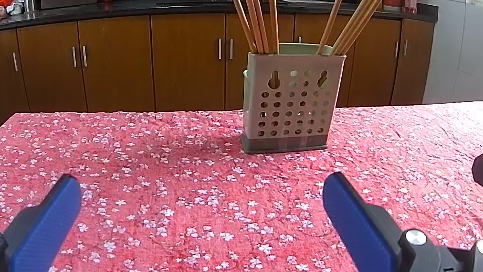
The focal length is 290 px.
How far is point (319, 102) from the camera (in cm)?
37.8
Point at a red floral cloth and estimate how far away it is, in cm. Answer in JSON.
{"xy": [203, 270], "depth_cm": 22.0}
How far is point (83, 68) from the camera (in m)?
1.433
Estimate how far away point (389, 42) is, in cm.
156.5
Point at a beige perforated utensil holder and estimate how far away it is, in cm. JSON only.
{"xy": [290, 89], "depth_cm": 36.7}
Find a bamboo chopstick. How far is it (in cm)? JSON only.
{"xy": [250, 3], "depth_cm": 30.1}
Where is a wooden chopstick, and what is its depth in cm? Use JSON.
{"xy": [247, 35], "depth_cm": 33.9}
